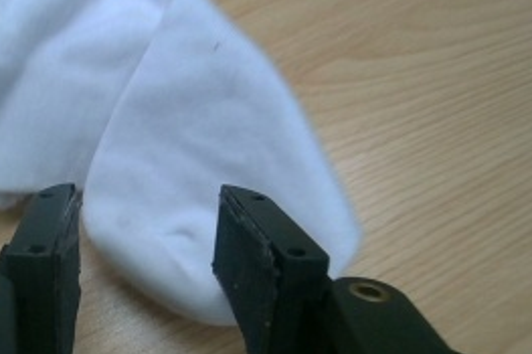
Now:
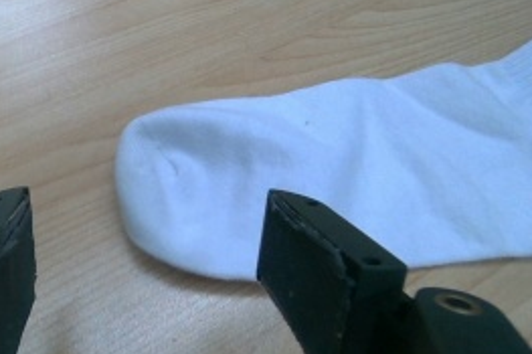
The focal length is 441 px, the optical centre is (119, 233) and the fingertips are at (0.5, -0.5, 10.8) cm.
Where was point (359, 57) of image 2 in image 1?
[329, 124]
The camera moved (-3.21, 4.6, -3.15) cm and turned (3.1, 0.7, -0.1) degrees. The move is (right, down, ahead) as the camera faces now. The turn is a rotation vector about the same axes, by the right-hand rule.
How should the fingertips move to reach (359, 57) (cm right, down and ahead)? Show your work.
Match in image 1: (329, 124)
Lens distortion: small
Corrected for the turn = (329, 124) rotated by (-3.1, -0.7, 0.1) degrees = (320, 150)
Disparity in y = 150 − 57 = 93 px
Pixels from centre = 150 − 233 = -83 px
Depth = (focal length × move down − pixels from centre × move ahead) / disparity = (441 × 4.6 − (-83) × (-3.15)) / 93 = (2028.6 − 261.45) / 93 = 1767.15 / 93 = 19.0 cm
Right of the camera = (x − centre x) × depth / focal length = (359 − 119) × 19.0 / 441 = 10.3 cm
Down from the camera = (y − centre y) × depth / focal length = (57 − 233) × 19.0 / 441 = -7.6 cm
From the fingertips = (right, down, depth) − fingertips = (10.3, -7.6, 19.0) − (0.5, -0.5, 10.8) = (9.8, -7.1, 8.2) cm
Between the fingers? no
